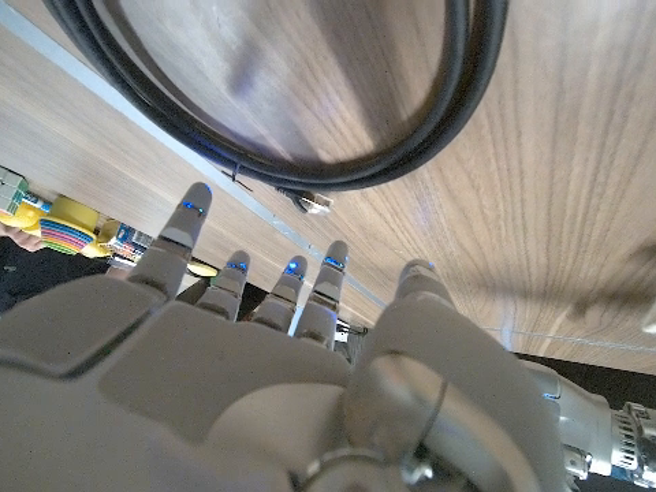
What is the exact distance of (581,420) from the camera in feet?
0.963

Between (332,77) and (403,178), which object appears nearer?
(332,77)

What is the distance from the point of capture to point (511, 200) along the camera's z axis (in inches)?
7.34

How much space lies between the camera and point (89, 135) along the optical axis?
0.222 m

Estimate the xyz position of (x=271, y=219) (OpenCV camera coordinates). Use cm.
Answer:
(-5.6, -2.4, 29.5)

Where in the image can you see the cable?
(321, 176)

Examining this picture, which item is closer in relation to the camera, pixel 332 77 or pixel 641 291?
pixel 332 77

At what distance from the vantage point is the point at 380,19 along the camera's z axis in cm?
10.8

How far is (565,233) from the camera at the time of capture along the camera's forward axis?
0.208 m

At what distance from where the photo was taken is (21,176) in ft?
1.541

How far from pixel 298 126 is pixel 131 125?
119 mm

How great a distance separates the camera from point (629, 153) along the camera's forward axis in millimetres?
138

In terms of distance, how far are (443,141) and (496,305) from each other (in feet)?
1.076

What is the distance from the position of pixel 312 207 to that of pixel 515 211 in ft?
0.434

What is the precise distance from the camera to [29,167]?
0.305 meters

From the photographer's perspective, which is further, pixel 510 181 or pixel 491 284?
pixel 491 284

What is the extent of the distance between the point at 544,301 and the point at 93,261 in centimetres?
131.4

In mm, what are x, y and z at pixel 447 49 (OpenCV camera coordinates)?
(43, -65, 112)
